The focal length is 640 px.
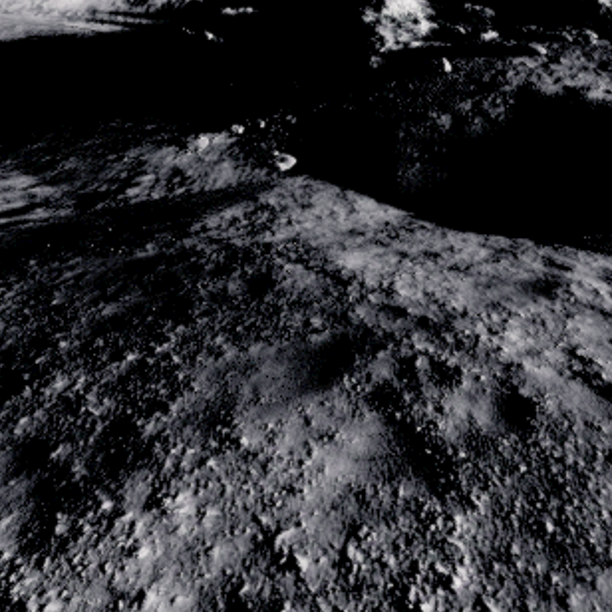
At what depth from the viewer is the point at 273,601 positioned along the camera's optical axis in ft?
13.5

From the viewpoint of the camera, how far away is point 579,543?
14.5 feet

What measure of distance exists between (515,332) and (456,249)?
4.28 meters

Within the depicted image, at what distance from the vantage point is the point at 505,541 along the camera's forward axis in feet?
14.7

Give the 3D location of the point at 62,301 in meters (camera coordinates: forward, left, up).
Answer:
(8.48, 2.95, 0.07)

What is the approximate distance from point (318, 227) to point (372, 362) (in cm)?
622

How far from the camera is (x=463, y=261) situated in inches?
410

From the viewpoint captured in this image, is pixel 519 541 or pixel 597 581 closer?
pixel 597 581

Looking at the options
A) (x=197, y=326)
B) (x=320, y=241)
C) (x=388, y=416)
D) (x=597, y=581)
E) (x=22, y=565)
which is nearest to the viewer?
(x=597, y=581)

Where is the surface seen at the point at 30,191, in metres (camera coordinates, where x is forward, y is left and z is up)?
(15.61, 6.13, 2.63)

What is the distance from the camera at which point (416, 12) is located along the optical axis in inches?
1228

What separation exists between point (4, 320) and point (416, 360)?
15.7 ft

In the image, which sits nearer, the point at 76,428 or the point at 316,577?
the point at 316,577

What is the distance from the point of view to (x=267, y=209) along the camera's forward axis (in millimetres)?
13420

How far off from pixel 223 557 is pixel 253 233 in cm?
764

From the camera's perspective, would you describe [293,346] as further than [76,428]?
Yes

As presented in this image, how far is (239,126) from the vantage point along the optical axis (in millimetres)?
20891

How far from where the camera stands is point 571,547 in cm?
438

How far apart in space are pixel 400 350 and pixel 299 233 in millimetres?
5389

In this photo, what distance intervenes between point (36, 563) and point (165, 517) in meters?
0.81

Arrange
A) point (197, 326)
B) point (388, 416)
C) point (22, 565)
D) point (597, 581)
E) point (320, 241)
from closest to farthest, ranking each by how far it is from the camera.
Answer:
1. point (597, 581)
2. point (22, 565)
3. point (388, 416)
4. point (197, 326)
5. point (320, 241)

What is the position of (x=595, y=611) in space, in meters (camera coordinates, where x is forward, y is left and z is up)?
(3.93, -1.89, -1.99)

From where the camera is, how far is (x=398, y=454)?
17.4ft
